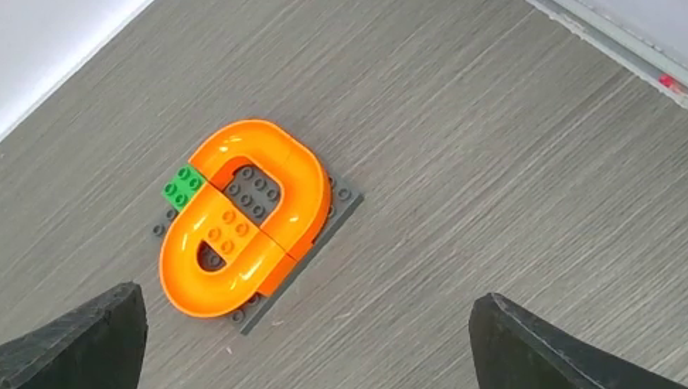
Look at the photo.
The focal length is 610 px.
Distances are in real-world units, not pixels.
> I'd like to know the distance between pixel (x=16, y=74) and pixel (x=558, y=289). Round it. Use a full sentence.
As the crow flies, pixel (x=16, y=74) to pixel (x=558, y=289) is 57 cm.
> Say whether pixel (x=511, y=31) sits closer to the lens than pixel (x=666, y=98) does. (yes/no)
No.
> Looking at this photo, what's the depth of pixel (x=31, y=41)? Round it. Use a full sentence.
The estimated depth of pixel (x=31, y=41) from the camera is 62 cm.
